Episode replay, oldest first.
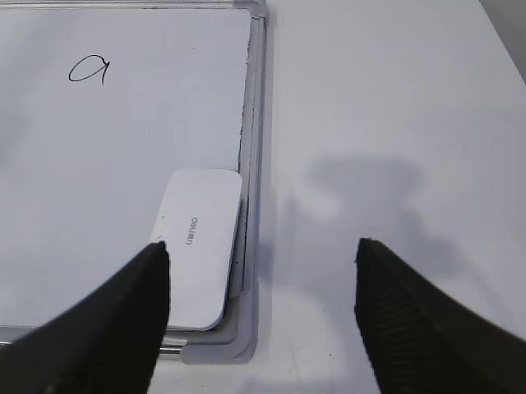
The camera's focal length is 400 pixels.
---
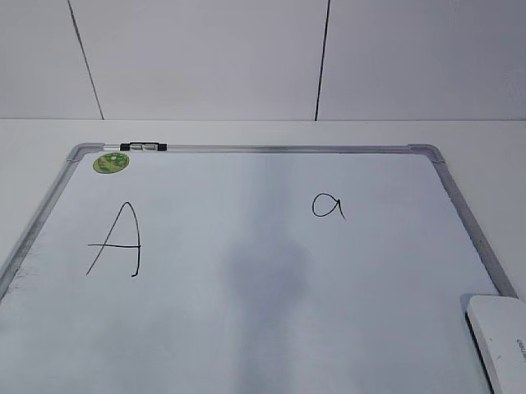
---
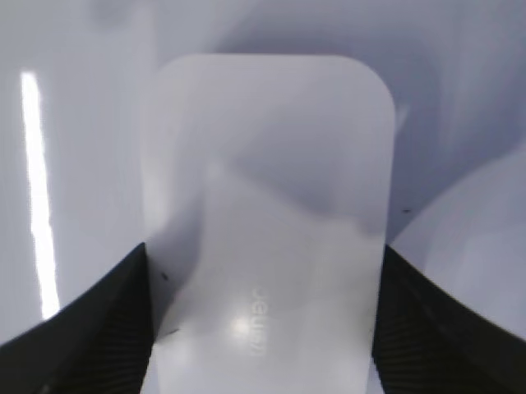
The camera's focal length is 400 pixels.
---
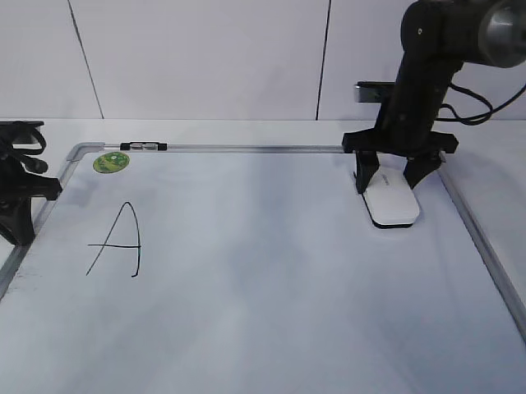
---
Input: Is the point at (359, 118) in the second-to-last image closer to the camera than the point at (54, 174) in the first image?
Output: Yes.
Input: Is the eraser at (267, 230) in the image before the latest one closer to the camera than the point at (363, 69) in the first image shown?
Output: Yes.
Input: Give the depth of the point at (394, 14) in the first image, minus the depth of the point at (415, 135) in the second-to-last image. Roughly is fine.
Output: 43cm.
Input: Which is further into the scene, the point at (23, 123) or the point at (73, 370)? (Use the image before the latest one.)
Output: The point at (23, 123).
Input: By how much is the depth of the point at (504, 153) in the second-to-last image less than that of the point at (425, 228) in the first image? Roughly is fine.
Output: 24cm.
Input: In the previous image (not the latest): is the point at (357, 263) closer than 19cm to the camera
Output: Yes.
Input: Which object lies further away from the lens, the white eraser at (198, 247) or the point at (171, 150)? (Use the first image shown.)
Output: The point at (171, 150).
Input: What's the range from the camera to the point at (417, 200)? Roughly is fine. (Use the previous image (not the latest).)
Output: 12cm.
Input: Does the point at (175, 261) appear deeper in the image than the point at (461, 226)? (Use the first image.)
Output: No.
